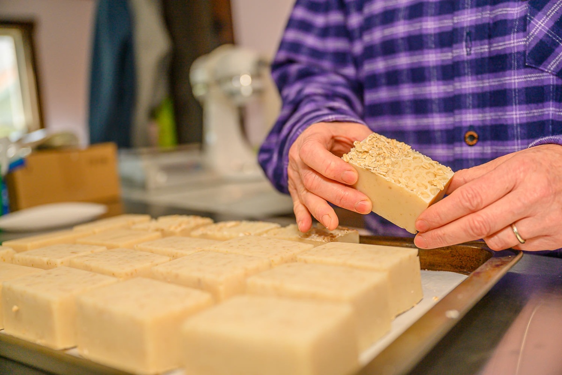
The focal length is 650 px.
**Question:** What distance separates the oat-topped soap bar at [396, 179] from the camera in cm?
**Answer:** 42.1 cm

**Question:** What distance separates the bar of soap at [334, 291] from the camera in cm?
**Answer:** 35.1 cm

**Question:** Please identify which of the surface at [342, 134] and the surface at [536, 309] is nearest the camera.
**Answer:** the surface at [536, 309]

**Question:** which is deeper the surface at [279, 292] or the surface at [371, 66]
**Answer:** the surface at [371, 66]

